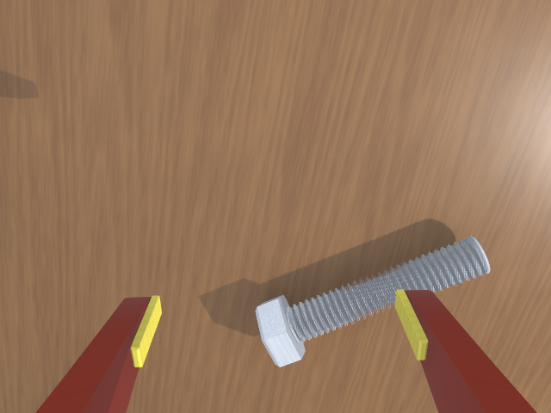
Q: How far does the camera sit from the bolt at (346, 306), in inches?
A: Close to 8.7 in.
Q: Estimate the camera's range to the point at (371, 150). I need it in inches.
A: It's about 8.4 in away.
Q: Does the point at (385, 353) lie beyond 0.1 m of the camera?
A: yep
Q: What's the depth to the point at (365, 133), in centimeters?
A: Depth: 21.1 cm.
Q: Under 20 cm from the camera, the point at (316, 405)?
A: nope
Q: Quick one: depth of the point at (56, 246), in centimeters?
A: The point at (56, 246) sits about 22.8 cm away.
